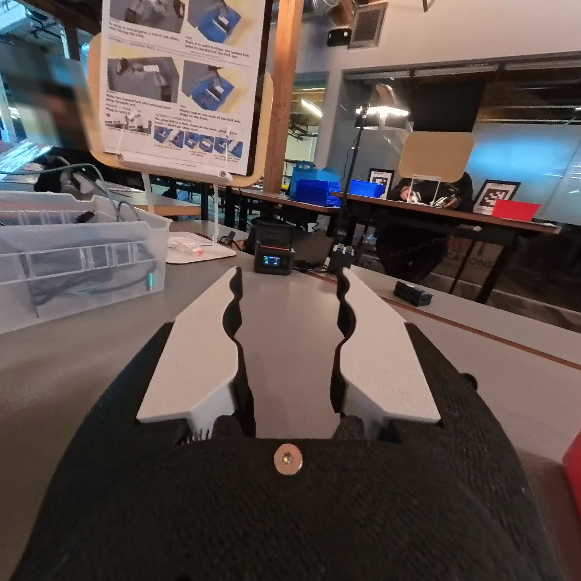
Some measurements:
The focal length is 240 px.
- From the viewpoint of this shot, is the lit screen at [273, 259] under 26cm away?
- nope
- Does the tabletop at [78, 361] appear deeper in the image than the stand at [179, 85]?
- nope
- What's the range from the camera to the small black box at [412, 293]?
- approximately 45.0cm
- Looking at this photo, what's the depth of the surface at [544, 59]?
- approximately 247.0cm
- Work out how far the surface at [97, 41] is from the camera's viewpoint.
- approximately 43.9cm
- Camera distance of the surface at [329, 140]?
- approximately 371.3cm
